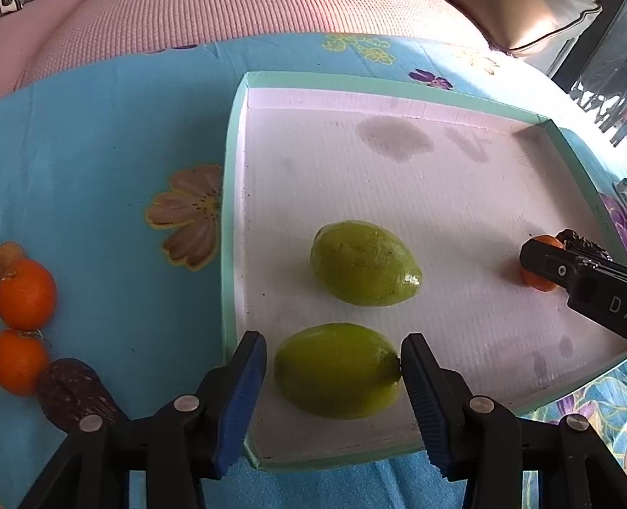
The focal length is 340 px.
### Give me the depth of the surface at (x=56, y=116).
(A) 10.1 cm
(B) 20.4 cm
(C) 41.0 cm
B

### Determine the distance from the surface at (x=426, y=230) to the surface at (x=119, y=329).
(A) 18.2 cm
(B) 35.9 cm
A

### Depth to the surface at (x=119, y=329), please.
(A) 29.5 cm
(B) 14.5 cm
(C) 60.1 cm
B

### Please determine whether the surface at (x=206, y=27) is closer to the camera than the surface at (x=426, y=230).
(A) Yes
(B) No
B

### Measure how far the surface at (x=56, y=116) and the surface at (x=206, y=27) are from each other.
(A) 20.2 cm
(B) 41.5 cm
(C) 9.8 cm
A

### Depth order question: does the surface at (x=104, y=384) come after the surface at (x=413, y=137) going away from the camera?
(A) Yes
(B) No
B

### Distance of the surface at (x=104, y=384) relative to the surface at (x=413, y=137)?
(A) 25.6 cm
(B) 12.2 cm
A

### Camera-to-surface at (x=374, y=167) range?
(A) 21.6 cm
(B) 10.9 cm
A

